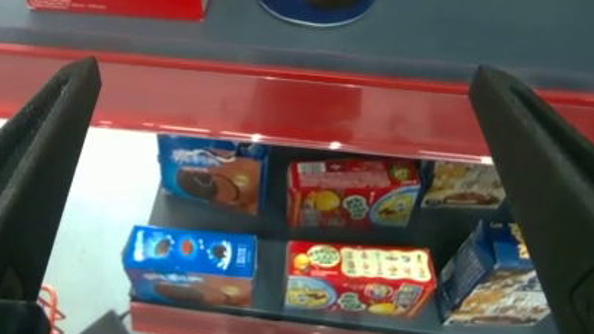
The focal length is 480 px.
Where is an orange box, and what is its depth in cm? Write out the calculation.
Position in the image: (355, 279)
Opposite edges: (287, 274), (434, 283)
Size in pixels = √((434 − 287)² + (283 − 274)²) = 147 px
Physical size ≈ 14.3 cm
Depth = focal length × physical size ÷ size in pixels = 480 × 14.3 ÷ 147 = 46.7 cm
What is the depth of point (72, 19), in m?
0.242
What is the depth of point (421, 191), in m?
0.579
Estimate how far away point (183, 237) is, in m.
0.483
